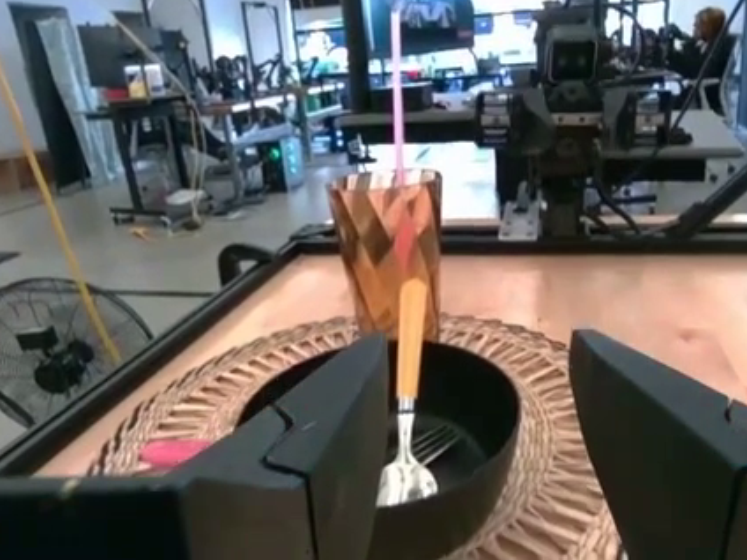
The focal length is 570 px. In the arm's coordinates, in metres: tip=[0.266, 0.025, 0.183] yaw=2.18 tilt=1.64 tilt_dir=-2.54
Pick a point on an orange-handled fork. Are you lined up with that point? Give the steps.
Orange-handled fork: pixel (409, 390)
Going straight down, the gripper lands: below the image
Offset right in the image ≈ -0.027 m
Offset up in the image ≈ 0.220 m
Image right, in the arm's axes = (cos(yaw), sin(yaw)) = (cos(2.18), sin(2.18)) = (-0.572, 0.820)
Image up, in the arm's axes = (-sin(yaw), cos(yaw)) = (-0.820, -0.572)
Move = offset right * image right + offset up * image up = -0.027 * (-0.572, 0.820) + 0.220 * (-0.820, -0.572) = (-0.165, -0.148) m
Goal = tip + move = (0.266, 0.025) + (-0.165, -0.148) = (0.101, -0.123) m
Distance to move = sqrt((-0.165)^2 + (-0.148)^2) = 0.222 m
Lined up (within 0.02 m)? 0.222 >= 0.02, so no
